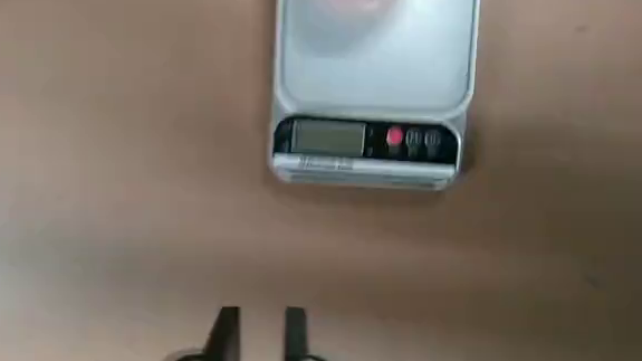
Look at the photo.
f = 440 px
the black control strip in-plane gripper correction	right: 0.064 meters; up: 0.066 meters
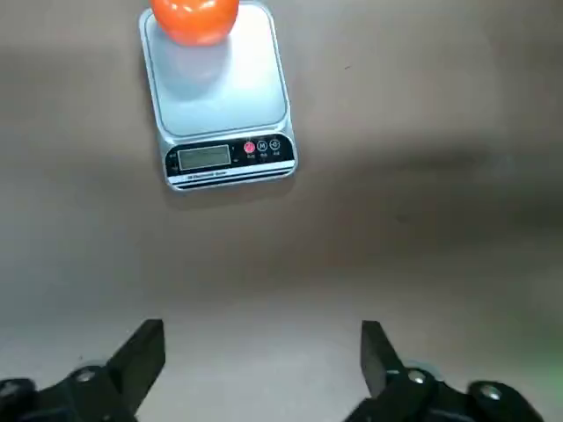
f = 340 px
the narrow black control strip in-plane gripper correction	left: 0.053 meters; up: 0.083 meters
